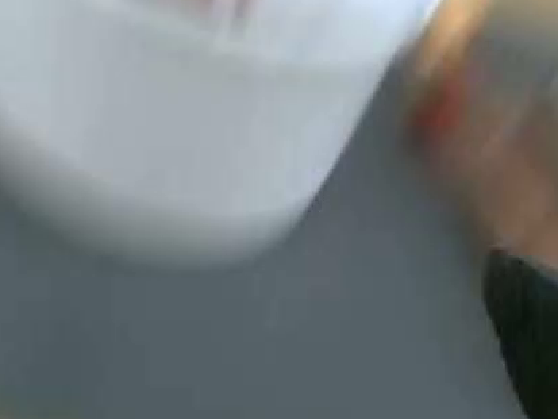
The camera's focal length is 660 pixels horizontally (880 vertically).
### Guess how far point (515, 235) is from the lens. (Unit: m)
0.370

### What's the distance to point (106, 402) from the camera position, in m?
0.214

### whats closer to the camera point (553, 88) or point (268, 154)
point (268, 154)

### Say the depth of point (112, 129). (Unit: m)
0.229

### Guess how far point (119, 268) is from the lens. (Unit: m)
0.254

